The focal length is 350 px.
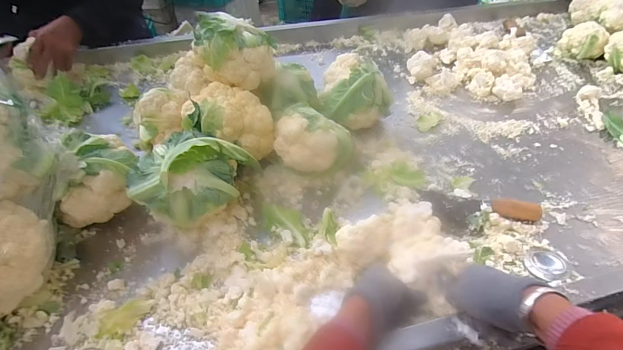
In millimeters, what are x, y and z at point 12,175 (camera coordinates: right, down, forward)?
(-422, 0, 495)

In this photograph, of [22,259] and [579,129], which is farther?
[579,129]

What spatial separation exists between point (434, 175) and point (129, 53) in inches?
36.31

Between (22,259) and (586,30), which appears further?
(586,30)

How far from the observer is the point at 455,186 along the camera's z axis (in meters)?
0.713

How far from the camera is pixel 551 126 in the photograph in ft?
2.825

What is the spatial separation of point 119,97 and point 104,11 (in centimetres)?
56.7

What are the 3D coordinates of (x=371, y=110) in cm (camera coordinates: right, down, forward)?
(13.4, -14.6, 78.3)

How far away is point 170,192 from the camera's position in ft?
1.819

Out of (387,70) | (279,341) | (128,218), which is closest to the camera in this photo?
(279,341)

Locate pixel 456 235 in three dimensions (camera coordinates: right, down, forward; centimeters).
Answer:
(26.0, 10.9, 62.6)

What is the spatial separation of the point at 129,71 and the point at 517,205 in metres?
1.045

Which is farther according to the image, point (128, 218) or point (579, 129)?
point (579, 129)

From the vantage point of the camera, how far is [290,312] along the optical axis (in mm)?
491

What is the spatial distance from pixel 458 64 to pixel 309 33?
1.538 feet

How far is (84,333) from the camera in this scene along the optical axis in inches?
19.29

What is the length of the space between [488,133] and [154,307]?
0.789 meters

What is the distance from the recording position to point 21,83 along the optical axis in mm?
909

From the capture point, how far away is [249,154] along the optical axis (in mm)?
678

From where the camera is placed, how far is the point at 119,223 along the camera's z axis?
65.2cm

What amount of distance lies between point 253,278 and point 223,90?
1.087 ft

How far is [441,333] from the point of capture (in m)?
0.420

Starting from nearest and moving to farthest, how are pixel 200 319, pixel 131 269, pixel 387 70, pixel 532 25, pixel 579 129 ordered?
pixel 200 319
pixel 131 269
pixel 579 129
pixel 387 70
pixel 532 25
